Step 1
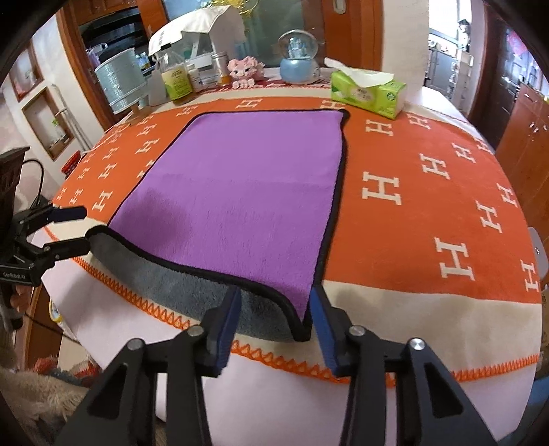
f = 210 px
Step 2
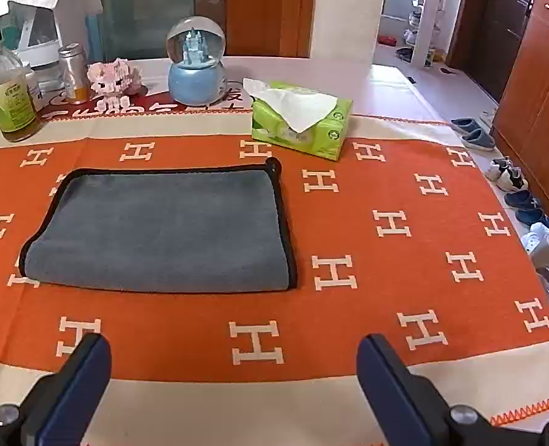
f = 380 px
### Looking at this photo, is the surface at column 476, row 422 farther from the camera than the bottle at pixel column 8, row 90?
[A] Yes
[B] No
B

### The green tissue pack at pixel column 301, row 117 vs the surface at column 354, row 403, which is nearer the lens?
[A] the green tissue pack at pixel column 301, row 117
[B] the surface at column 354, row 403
B

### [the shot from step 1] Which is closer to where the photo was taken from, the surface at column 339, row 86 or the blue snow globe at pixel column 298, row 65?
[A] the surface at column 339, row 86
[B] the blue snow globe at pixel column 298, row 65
A

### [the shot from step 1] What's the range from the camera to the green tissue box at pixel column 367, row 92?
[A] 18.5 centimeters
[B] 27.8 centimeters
B

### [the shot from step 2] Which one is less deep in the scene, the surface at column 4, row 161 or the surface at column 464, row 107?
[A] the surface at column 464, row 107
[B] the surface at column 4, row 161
B

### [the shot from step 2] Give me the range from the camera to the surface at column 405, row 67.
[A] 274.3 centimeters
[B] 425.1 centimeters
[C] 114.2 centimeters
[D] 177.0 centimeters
A

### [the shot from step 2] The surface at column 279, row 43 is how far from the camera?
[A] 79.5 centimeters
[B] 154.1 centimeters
A

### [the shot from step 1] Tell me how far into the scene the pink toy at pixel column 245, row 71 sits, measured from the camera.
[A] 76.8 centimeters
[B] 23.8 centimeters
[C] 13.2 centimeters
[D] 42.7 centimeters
D

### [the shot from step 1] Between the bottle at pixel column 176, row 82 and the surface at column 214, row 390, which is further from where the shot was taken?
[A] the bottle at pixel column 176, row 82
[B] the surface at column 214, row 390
A

